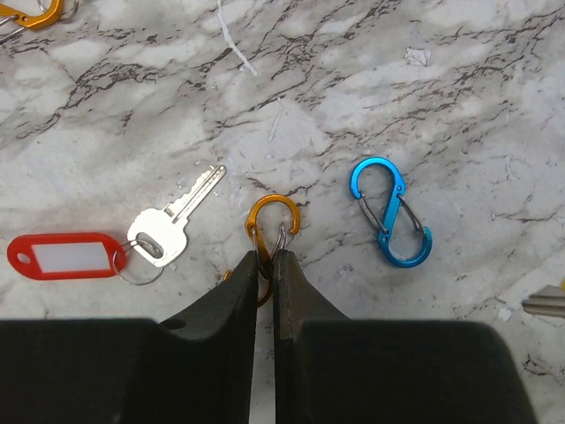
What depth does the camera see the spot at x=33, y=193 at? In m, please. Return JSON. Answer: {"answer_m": 0.151}
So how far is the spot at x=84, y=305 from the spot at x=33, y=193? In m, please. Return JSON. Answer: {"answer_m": 0.054}
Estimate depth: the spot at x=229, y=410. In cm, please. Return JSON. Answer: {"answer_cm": 6.4}
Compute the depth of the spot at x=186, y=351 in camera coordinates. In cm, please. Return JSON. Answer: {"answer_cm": 3.9}
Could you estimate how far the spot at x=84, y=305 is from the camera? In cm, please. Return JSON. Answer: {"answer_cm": 15.3}
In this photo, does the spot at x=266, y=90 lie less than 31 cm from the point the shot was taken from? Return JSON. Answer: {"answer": true}
